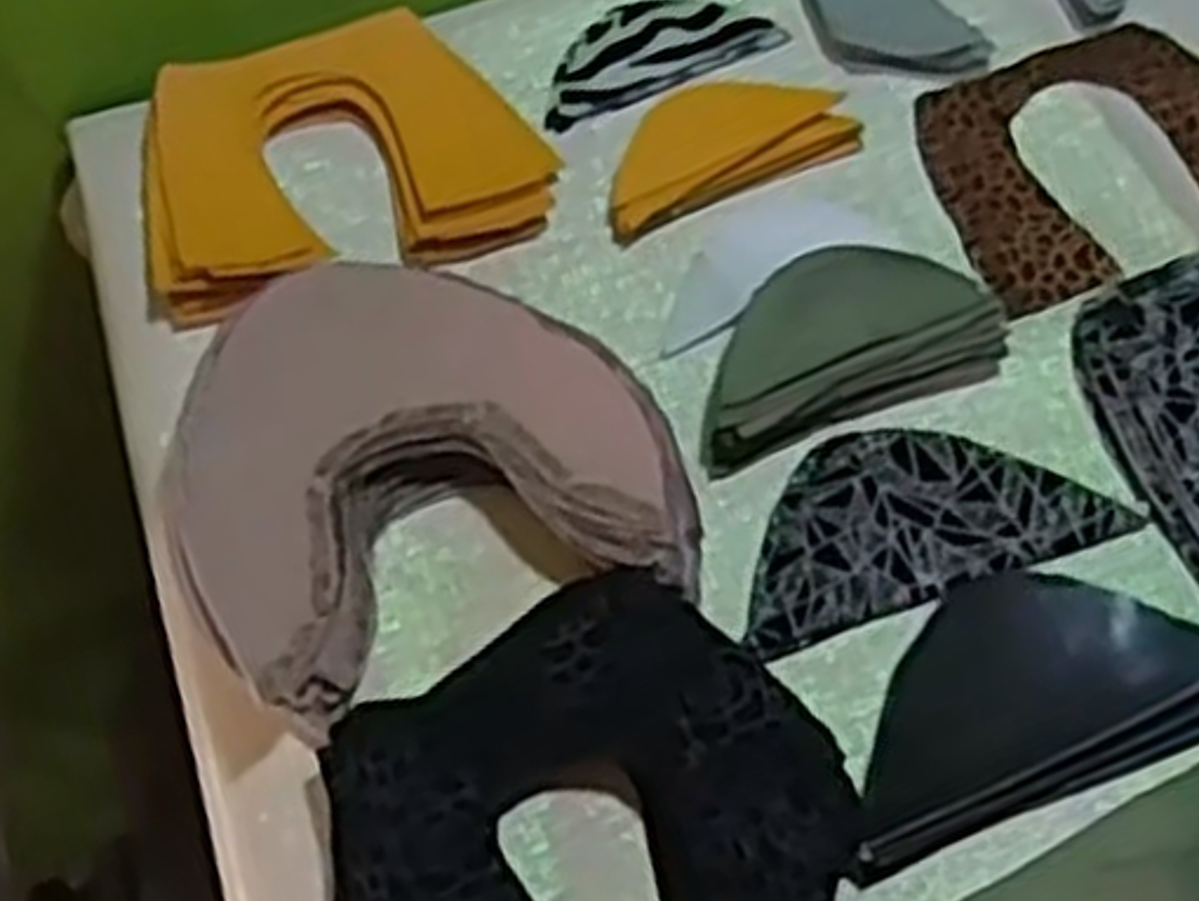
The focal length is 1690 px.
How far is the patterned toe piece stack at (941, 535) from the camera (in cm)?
61.7
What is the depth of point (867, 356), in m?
0.637
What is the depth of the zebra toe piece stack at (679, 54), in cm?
76.7
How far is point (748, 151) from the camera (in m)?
0.719
